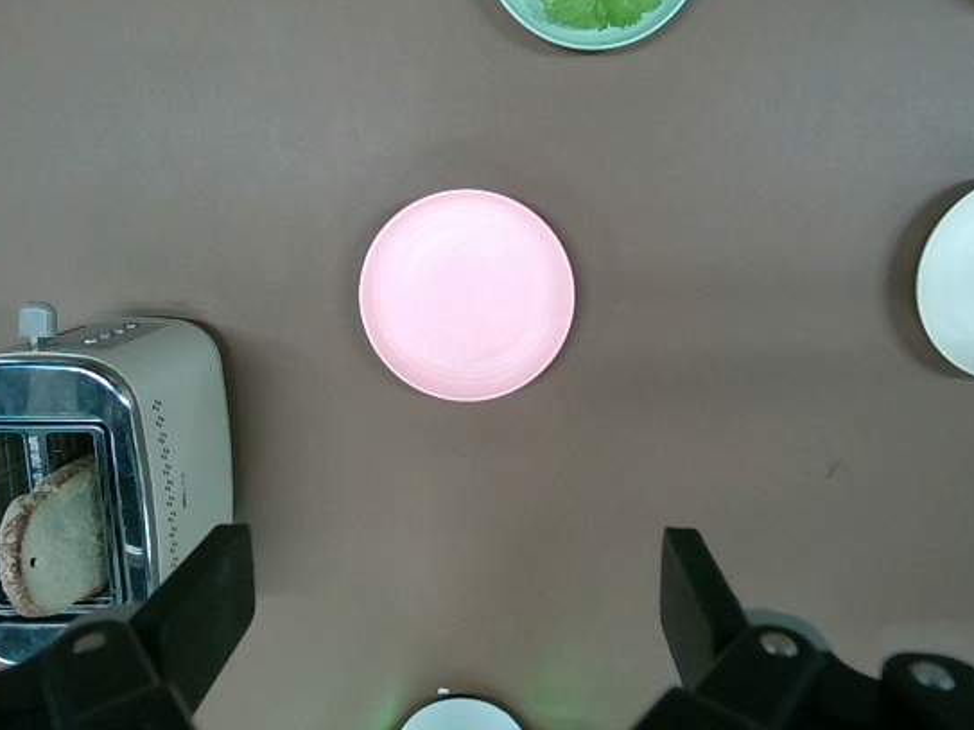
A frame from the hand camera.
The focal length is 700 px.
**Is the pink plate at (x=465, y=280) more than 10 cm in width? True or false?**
true

